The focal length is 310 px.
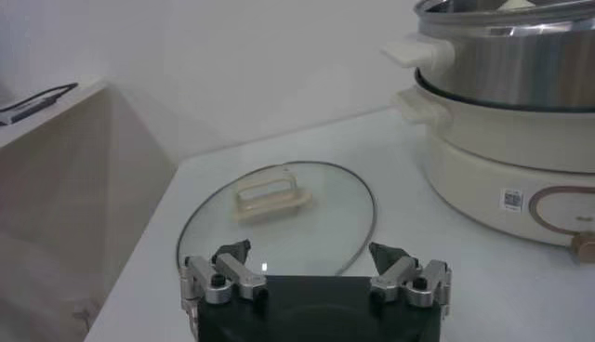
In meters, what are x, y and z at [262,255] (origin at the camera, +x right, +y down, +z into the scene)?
(-0.046, 0.104, 0.383)

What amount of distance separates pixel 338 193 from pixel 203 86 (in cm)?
36.2

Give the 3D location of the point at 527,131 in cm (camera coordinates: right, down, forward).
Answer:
(18.8, -3.3, 24.8)

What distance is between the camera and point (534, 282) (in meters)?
0.276

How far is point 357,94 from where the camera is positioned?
0.630m

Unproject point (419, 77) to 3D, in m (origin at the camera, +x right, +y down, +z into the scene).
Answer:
(0.137, -0.108, 0.346)

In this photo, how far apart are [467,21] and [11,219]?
1026 millimetres

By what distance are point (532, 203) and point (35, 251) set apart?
3.561ft

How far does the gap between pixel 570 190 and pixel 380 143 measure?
300mm

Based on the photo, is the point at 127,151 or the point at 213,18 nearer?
the point at 213,18

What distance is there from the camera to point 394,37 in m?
0.576

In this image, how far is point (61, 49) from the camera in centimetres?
56.8

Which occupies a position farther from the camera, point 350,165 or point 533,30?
point 350,165

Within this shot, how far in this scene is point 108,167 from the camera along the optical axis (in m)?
0.697

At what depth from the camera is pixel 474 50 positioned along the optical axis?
0.815 ft

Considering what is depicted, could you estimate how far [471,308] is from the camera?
0.271 meters

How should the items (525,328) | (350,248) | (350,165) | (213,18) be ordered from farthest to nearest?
(213,18) → (350,165) → (350,248) → (525,328)

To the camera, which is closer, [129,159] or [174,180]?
[174,180]

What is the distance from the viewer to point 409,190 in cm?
41.8

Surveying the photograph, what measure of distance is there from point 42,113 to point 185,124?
0.835ft

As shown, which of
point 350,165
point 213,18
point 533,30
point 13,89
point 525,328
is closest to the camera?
point 533,30

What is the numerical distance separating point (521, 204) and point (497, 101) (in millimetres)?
106

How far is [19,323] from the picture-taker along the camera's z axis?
38.31 inches
